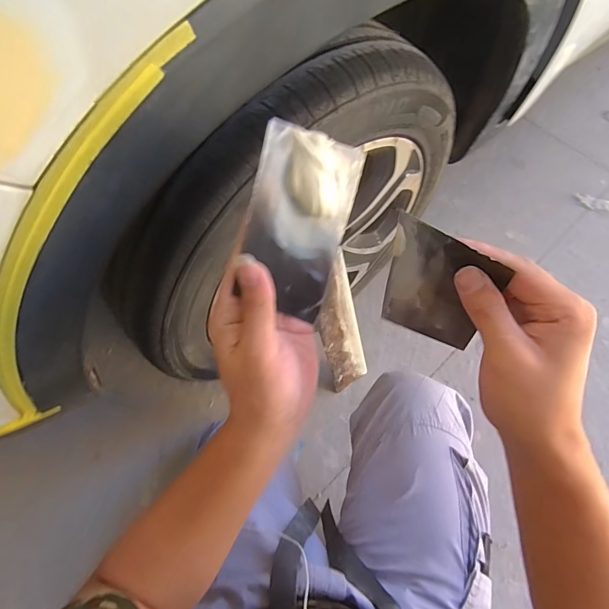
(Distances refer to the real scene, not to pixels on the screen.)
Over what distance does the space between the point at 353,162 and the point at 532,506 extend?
273mm

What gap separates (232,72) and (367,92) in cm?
21.8

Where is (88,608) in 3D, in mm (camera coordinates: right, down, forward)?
(-161, 227, 292)

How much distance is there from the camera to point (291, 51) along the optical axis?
282 mm

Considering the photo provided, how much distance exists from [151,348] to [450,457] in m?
0.431

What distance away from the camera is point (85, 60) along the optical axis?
21.4 centimetres

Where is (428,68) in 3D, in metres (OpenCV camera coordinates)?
(0.156, -0.297, 0.491)

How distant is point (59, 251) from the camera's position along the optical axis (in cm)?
27.9

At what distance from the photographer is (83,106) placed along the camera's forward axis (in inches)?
8.84

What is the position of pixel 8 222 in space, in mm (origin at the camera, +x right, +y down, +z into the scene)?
(-185, -51, 244)

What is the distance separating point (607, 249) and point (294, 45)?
1092 millimetres

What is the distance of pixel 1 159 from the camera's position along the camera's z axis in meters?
0.217

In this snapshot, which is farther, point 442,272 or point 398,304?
point 398,304

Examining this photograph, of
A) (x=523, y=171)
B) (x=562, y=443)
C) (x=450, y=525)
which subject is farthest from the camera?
(x=523, y=171)

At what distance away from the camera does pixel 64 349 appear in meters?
0.370

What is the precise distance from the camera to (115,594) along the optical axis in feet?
1.017

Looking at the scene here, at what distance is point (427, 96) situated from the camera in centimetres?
50.0

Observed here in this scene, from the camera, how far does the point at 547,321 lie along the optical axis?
233 mm

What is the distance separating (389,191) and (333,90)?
264 mm

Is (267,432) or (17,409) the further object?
(17,409)

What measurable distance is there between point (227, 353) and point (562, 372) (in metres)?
0.204

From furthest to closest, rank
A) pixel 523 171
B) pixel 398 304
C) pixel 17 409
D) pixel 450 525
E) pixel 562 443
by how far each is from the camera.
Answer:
pixel 523 171 → pixel 450 525 → pixel 17 409 → pixel 398 304 → pixel 562 443

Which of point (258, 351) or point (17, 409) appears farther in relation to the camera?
point (17, 409)
